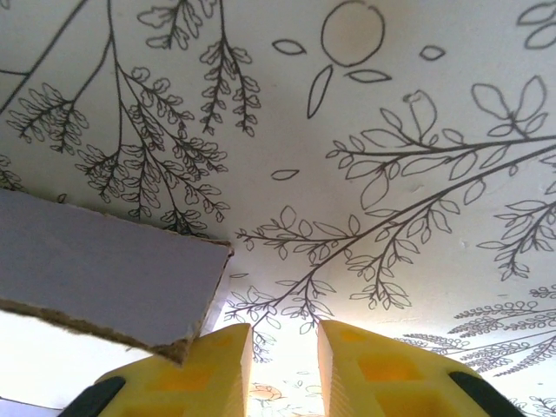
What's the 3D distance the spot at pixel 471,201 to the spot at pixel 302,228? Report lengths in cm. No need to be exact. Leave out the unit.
3

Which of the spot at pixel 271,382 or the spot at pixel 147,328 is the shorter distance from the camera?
spot at pixel 147,328

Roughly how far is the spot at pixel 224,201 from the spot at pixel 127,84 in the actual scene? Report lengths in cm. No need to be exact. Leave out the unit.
3

